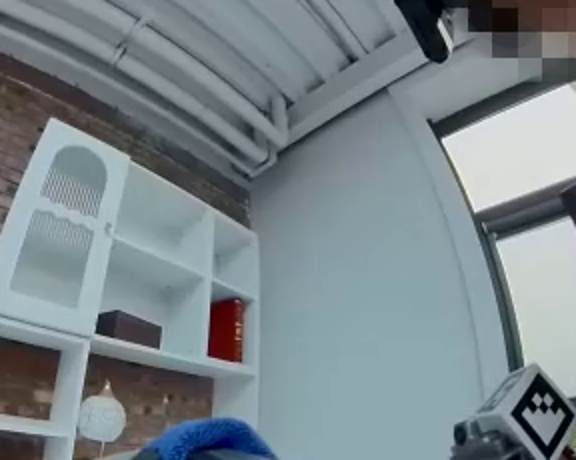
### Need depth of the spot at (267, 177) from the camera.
2.12 m

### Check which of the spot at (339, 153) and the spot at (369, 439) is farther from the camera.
the spot at (339, 153)

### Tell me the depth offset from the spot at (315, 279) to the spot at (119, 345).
-0.90 m

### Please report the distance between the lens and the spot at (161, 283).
1.09 m

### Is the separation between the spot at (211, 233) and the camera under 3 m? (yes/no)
yes

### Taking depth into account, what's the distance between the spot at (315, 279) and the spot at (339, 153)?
0.74 m

